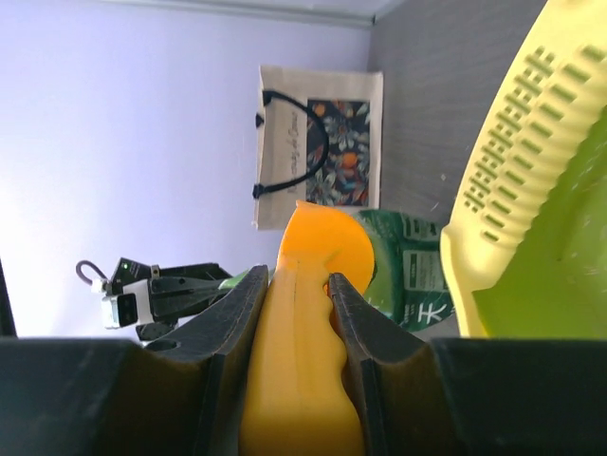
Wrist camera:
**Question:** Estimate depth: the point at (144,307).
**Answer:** The camera is 0.496m from the point at (144,307).

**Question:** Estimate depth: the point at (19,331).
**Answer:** The camera is 1.028m from the point at (19,331).

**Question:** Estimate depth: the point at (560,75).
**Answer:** The camera is 0.220m from the point at (560,75).

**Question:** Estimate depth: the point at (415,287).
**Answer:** The camera is 0.428m from the point at (415,287).

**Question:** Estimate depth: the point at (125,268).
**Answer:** The camera is 0.543m from the point at (125,268).

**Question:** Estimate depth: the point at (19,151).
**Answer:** The camera is 0.897m from the point at (19,151).

